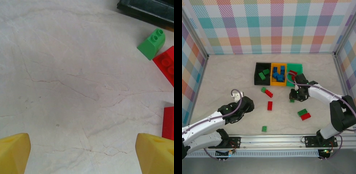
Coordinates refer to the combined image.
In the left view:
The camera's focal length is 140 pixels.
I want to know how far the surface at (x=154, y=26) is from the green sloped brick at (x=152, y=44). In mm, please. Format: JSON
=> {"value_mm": 69}
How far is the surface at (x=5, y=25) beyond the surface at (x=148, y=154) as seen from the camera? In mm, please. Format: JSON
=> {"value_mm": 119}
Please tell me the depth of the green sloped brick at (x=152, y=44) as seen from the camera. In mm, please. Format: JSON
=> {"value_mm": 217}
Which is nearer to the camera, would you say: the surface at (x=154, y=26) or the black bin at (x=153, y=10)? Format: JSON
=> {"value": "black bin at (x=153, y=10)"}
